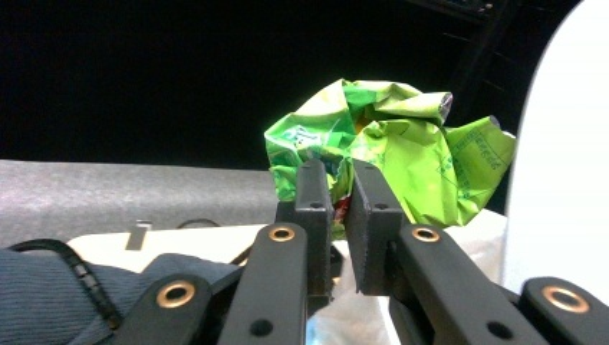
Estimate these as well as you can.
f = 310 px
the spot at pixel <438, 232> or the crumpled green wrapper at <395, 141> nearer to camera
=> the spot at pixel <438, 232>
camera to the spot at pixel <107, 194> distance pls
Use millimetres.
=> 1275 millimetres
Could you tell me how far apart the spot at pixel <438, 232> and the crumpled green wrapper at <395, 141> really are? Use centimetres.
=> 6.1 centimetres
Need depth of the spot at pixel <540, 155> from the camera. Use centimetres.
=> 9.5 centimetres
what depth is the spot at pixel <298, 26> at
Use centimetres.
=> 106.0 centimetres
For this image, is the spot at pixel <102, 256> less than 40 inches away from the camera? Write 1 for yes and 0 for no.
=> 1
